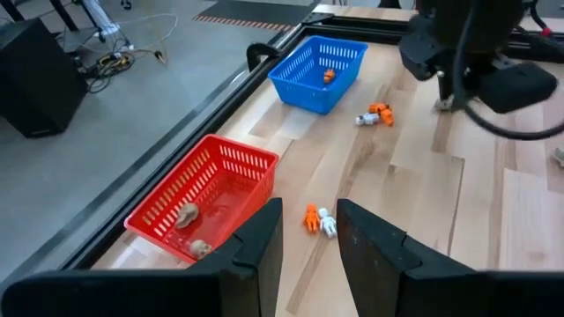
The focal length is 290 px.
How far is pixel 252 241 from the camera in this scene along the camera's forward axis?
0.232ft

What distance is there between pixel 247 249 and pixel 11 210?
2.15 metres

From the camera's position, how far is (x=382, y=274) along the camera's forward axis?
6.7cm

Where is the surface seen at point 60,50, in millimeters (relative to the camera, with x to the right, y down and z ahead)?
(-1700, -839, 2140)

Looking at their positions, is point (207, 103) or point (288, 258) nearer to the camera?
point (288, 258)

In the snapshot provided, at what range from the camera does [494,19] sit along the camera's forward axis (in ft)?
0.72

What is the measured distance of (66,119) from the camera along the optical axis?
205.7cm

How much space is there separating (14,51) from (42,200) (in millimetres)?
946

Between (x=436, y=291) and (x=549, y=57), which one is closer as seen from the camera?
(x=436, y=291)

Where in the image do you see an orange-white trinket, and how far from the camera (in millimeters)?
(311, 218), 331 millimeters

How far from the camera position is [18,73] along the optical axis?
172.7cm

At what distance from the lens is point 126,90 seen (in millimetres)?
2289

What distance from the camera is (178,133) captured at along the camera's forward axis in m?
1.84

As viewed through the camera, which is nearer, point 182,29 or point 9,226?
point 9,226

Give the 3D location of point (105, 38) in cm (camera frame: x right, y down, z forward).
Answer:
(-184.7, -126.7, 291.1)

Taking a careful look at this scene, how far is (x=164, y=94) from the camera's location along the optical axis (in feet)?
7.13

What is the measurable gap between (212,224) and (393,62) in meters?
0.45

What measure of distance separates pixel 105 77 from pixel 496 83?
2911mm
